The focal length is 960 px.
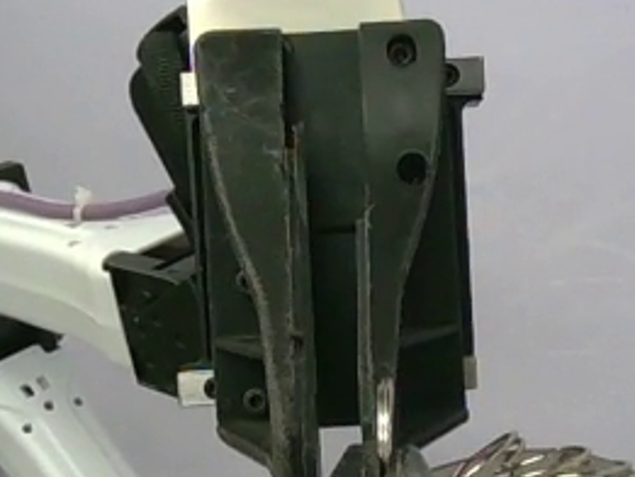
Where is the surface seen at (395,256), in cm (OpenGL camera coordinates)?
(1.7, -0.4, -20.5)

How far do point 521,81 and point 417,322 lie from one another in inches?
21.01

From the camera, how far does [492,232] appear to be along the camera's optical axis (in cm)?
77.3

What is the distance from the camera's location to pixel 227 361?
24.1cm

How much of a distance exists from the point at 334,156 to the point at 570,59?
1.747 ft

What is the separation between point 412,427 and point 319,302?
1.60 inches

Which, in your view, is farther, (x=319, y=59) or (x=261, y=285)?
(x=319, y=59)

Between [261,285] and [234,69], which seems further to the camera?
[234,69]

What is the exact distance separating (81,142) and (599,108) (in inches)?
15.77

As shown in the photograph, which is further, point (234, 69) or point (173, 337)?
point (173, 337)

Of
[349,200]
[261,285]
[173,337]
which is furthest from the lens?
[173,337]

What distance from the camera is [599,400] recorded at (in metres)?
0.818

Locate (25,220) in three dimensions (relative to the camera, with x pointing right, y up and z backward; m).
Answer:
(-0.138, 0.008, -0.469)

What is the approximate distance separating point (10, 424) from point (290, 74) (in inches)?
14.32

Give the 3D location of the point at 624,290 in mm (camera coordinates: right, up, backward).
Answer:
(258, -44, -787)

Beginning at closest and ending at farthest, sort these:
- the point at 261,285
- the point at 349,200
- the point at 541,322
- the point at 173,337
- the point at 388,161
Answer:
the point at 261,285 → the point at 388,161 → the point at 349,200 → the point at 173,337 → the point at 541,322

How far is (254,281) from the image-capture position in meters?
0.201

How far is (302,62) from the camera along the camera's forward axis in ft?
0.810

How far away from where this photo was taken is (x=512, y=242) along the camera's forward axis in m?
0.776

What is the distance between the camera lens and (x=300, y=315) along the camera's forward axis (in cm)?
19.2

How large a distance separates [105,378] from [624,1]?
51.4cm

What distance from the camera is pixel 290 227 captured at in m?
0.210

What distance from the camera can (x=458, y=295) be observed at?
24.3 centimetres
